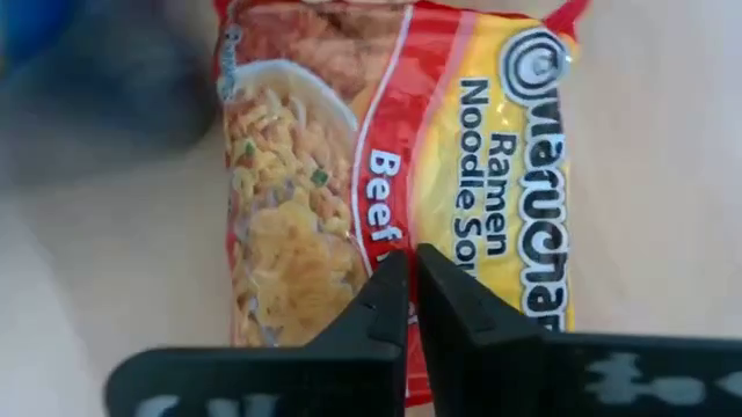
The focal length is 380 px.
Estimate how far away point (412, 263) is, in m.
0.100
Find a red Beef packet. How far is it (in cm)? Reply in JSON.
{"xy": [383, 162], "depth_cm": 10.3}
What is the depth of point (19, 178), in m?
0.115
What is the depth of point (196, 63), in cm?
12.1
